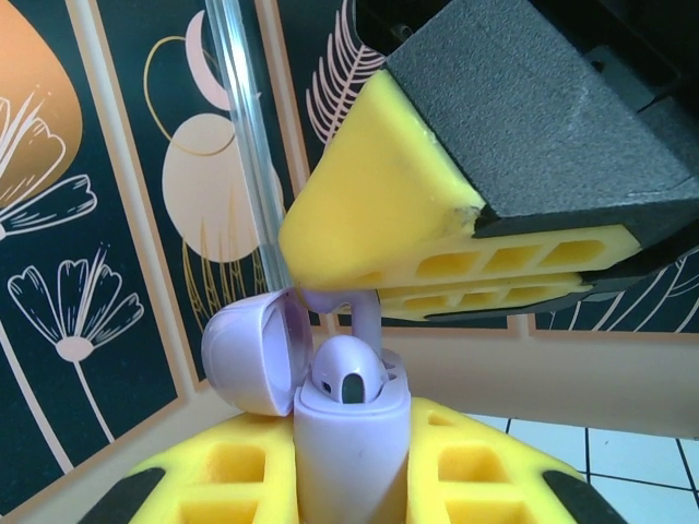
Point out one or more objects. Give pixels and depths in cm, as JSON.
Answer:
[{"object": "open case", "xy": [350, 442], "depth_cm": 6.5}]

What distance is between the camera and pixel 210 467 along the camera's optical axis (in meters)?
0.067

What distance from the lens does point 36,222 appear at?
0.488 meters

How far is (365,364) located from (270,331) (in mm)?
19

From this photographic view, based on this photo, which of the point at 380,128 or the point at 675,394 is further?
the point at 675,394

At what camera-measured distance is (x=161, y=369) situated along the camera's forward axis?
2.035 ft

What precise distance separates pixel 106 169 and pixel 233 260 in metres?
0.255

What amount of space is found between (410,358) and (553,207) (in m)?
0.739

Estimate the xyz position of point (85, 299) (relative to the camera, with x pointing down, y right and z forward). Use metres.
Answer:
(0.044, -0.324, 0.531)

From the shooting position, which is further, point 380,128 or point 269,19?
point 269,19

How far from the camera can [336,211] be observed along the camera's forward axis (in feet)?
0.255

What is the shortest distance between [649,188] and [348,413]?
55 mm

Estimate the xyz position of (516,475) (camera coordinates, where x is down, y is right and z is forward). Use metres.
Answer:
(0.030, 0.024, 0.062)

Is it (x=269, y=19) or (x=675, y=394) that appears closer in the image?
(x=675, y=394)

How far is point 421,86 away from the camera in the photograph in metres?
0.072

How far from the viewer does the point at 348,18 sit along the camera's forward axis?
0.663 meters

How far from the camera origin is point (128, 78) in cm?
59.7

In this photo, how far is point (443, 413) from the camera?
80 millimetres
